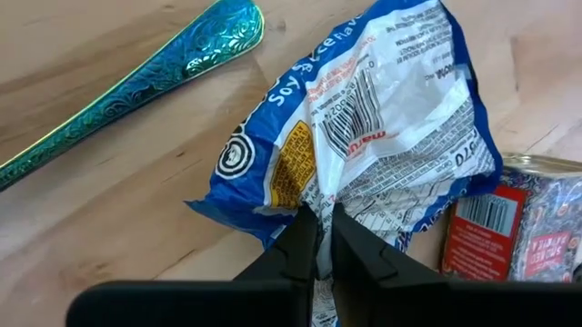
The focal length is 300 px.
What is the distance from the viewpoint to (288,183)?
9.4 centimetres

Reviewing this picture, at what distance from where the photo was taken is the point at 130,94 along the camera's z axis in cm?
9.9

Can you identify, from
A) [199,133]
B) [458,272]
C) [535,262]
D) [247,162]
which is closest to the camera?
[247,162]

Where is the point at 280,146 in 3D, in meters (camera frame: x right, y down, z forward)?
(-0.004, -0.006, 0.092)

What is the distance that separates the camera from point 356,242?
0.247 feet

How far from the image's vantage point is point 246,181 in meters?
0.091

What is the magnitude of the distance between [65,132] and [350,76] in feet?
0.309

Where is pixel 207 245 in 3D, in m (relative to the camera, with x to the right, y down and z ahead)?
(-0.037, 0.034, 0.126)

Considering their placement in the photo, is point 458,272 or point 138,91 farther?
point 458,272

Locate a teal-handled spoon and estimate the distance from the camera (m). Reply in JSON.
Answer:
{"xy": [136, 91], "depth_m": 0.100}

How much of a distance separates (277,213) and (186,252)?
2.05 inches

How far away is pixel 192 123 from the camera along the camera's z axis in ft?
0.369

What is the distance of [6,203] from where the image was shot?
96 mm

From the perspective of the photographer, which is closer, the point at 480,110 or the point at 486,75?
the point at 480,110

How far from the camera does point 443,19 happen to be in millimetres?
107

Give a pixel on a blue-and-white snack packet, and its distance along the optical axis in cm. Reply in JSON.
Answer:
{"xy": [365, 127], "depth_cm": 10.0}

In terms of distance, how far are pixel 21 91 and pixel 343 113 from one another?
10.1 centimetres

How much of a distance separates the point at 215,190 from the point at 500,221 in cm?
14.7

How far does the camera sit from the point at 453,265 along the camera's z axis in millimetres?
175
